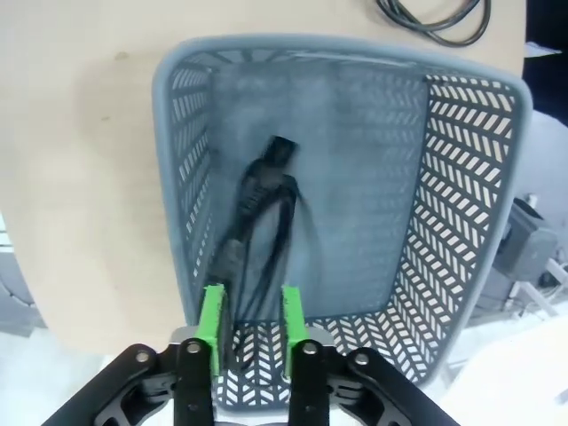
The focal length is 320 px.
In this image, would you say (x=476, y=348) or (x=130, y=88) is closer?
(x=130, y=88)

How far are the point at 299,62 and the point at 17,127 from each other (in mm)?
283

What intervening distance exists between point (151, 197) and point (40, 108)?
147 mm

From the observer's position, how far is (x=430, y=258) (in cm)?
28.4

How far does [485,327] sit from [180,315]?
2124 mm

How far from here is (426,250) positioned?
29.1 cm

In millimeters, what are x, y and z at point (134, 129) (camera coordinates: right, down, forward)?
(-132, -81, 256)

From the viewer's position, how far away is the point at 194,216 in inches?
8.14

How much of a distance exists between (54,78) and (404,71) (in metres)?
0.318

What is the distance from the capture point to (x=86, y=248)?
0.997ft

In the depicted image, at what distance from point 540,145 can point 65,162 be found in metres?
1.878

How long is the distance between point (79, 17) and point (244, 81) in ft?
0.547

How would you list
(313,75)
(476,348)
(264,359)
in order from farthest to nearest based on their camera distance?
(476,348) → (264,359) → (313,75)

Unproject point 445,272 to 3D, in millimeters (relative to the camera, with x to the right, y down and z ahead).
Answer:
(143, 46, 259)

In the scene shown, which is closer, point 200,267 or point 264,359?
point 200,267

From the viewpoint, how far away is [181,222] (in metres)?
0.172

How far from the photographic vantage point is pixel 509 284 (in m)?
1.701

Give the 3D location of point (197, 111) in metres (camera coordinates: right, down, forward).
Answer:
(-0.061, -0.076, 0.210)

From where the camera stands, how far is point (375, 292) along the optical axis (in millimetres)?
367

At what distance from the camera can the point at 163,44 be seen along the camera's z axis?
22.6 cm

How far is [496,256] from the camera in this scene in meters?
1.200

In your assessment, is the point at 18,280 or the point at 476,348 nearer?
the point at 18,280

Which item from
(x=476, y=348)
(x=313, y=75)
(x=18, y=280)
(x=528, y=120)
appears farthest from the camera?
(x=476, y=348)
